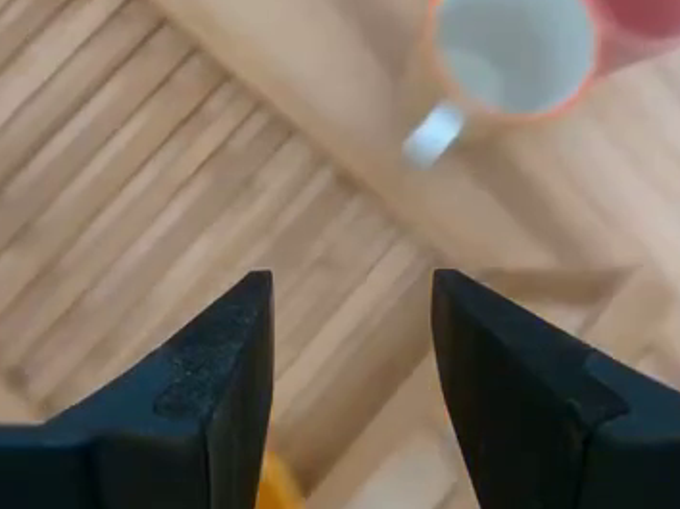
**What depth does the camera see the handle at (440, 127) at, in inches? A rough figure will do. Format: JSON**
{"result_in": 12}

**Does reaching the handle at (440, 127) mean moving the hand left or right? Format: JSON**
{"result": "right"}

